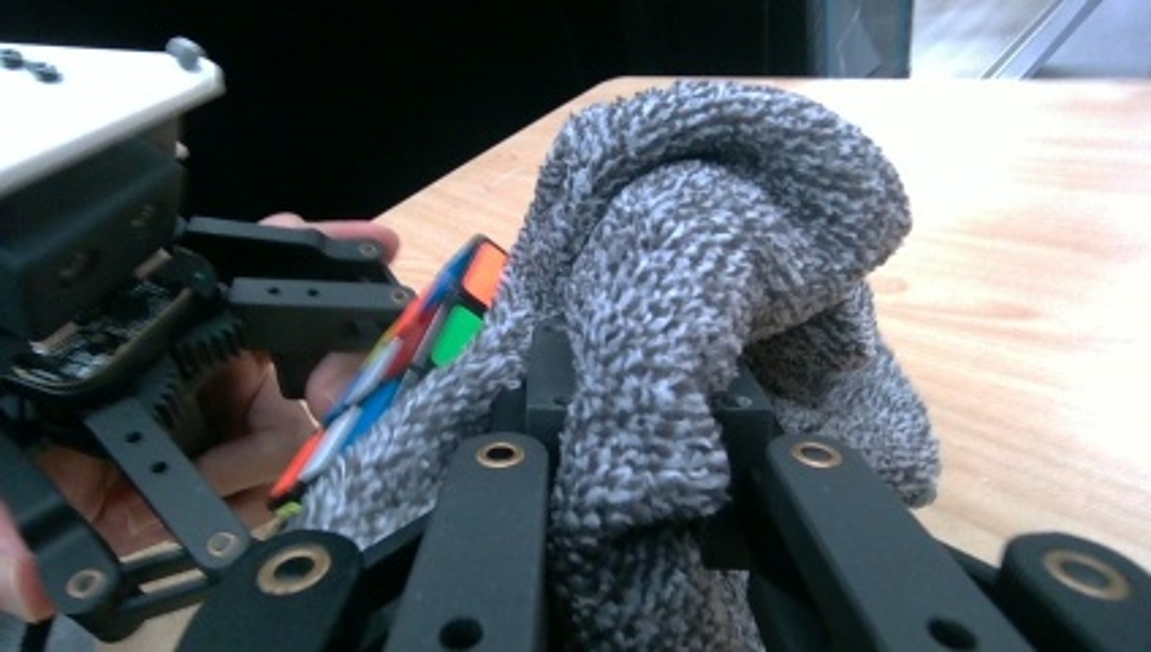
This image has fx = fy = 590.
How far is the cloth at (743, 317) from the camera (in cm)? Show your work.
Real span ≈ 7.3 cm
Endpoints: (558, 582), (870, 138)
Apparent span = sqrt((870 - 558)^2 + (582 - 138)^2) = 543 px
Distance from the camera = focal length * real span / apparent span = 590 * 7.3 / 543 = 7.9 cm
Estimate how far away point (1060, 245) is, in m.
0.271
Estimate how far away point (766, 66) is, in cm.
132.8
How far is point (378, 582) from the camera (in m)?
0.064
